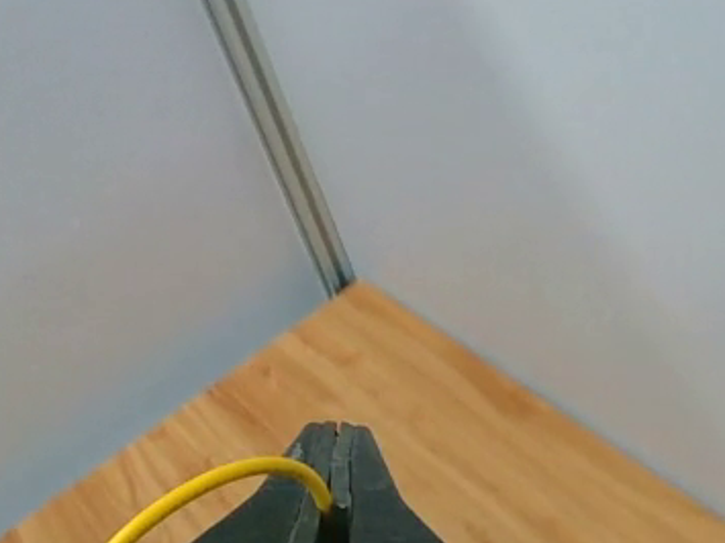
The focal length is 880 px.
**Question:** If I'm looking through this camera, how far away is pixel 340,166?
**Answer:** ~0.848 m

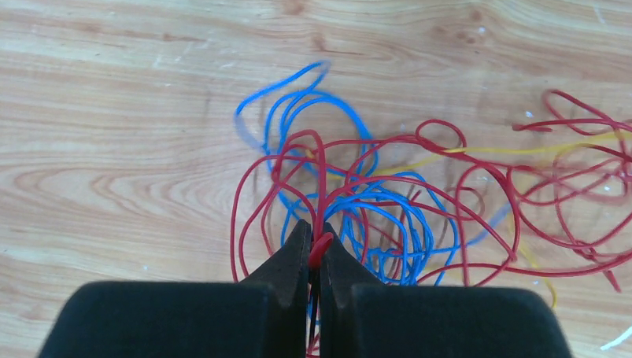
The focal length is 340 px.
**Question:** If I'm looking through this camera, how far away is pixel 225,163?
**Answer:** ~0.186 m

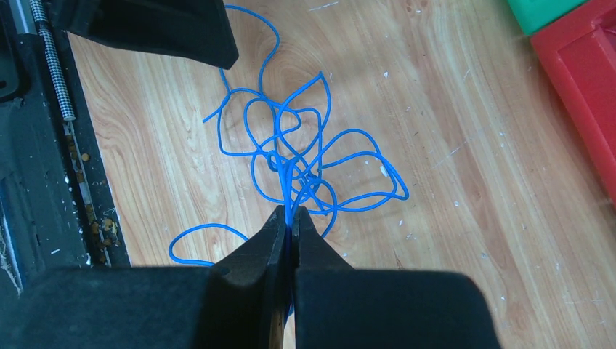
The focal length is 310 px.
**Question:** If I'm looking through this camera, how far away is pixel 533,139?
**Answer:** ~0.209 m

